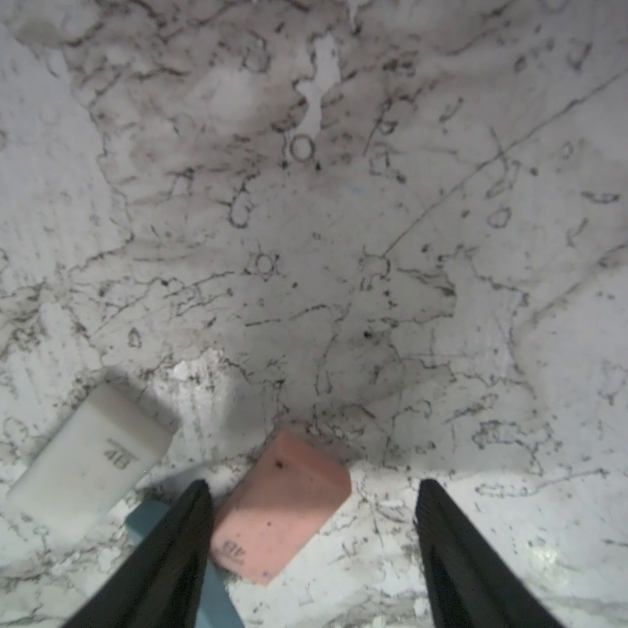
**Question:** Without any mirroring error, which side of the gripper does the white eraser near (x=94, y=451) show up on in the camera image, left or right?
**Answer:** left

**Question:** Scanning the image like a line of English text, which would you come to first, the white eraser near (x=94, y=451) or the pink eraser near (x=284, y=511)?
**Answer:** the white eraser

